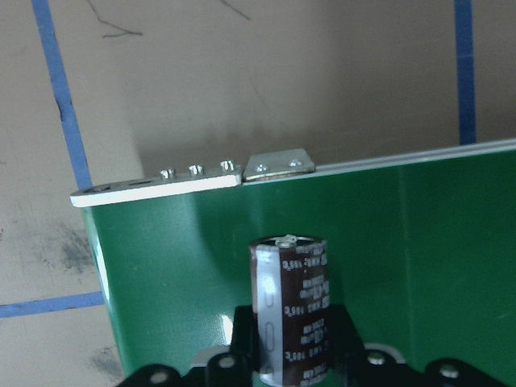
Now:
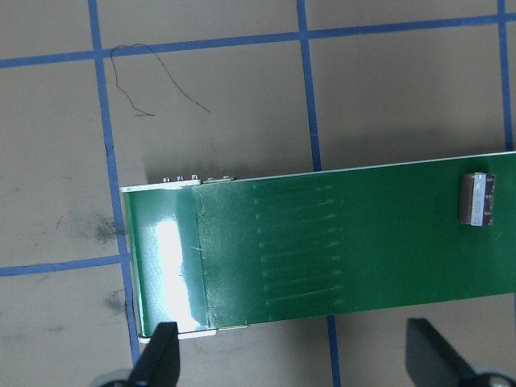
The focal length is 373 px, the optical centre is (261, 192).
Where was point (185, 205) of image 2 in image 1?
[216, 226]
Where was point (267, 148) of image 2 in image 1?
[366, 89]
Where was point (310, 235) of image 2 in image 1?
[483, 281]
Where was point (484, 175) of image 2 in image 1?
out of view
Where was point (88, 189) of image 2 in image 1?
[38, 181]
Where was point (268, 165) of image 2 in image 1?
[368, 123]
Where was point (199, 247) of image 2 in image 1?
hidden
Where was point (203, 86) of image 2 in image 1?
out of view
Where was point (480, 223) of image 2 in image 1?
out of view
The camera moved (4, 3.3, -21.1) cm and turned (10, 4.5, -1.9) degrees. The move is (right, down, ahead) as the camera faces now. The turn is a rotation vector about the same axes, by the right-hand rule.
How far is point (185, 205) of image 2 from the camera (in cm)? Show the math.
Same point in image 1: (216, 226)
Lens distortion: small
Corrected for the turn = (216, 226) rotated by (-10, -4.5, 1.9) degrees = (182, 292)
Shift in y = 292 - 205 = 87 px
Pixels from centre = 292 - 192 = 100 px
Depth = (focal length × move down - pixels from centre × move ahead) / shift = (373 × 3.3 - 100 × (-21.1)) / 87 = (1230.9 - (-2110)) / 87 = 3340.9 / 87 = 38.4 cm
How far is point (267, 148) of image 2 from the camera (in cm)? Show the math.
Same point in image 1: (366, 89)
Lens distortion: small
Corrected for the turn = (366, 89) rotated by (-10, -4.5, 1.9) degrees = (334, 161)
Shift in x = 334 - 267 = 67 px
Pixels from centre = 334 - 261 = 73 px
Depth = (focal length × move right - pixels from centre × move ahead) / shift = (373 × 4 - 73 × (-21.1)) / 67 = (1492 - (-1540.3)) / 67 = 3032.3 / 67 = 45.3 cm
